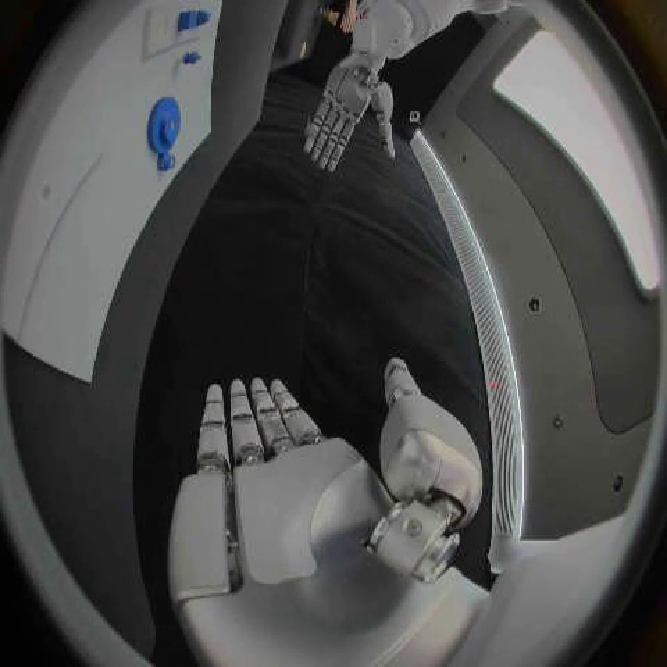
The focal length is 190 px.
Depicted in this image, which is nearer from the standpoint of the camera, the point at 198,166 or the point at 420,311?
the point at 198,166

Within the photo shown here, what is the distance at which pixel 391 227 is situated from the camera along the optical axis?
1147 millimetres

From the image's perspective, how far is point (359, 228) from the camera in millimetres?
1030

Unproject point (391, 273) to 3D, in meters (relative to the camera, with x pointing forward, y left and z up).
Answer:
(0.999, -0.352, 0.269)

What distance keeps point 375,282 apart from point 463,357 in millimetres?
711

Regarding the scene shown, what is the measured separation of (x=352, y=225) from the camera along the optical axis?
1.016 metres

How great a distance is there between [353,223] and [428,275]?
0.570 m

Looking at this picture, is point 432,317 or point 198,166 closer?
point 198,166

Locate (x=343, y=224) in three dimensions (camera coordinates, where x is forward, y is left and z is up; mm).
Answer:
(995, -87, 494)

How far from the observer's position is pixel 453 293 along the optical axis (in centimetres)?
117.4

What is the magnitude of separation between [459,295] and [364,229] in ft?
2.731

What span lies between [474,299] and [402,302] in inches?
32.17

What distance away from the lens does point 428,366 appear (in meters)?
0.892

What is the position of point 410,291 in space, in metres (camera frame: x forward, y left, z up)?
(1.010, -0.474, 0.193)

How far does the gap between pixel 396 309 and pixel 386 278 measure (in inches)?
5.89

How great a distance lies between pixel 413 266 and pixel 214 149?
112.9 cm

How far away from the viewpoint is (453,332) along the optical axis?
1.045 metres

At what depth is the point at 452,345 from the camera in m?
1.007

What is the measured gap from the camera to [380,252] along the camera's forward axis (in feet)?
3.351

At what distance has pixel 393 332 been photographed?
0.880m
